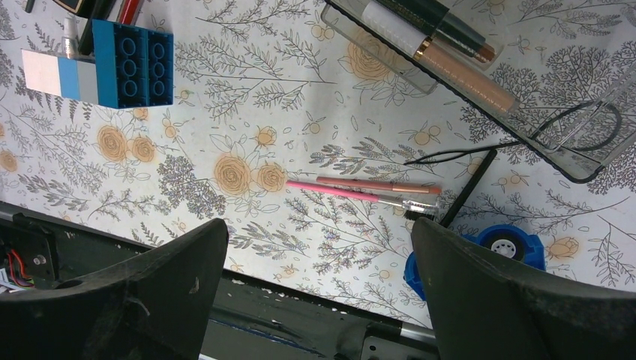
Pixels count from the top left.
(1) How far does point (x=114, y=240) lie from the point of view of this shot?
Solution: 39.0cm
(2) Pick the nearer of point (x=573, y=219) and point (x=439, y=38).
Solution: Point (x=439, y=38)
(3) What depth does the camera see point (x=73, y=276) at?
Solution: 42.4cm
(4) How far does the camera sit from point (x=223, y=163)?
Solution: 31.6cm
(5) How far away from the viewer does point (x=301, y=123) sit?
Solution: 28.2cm
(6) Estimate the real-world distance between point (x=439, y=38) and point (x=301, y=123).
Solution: 13.4cm
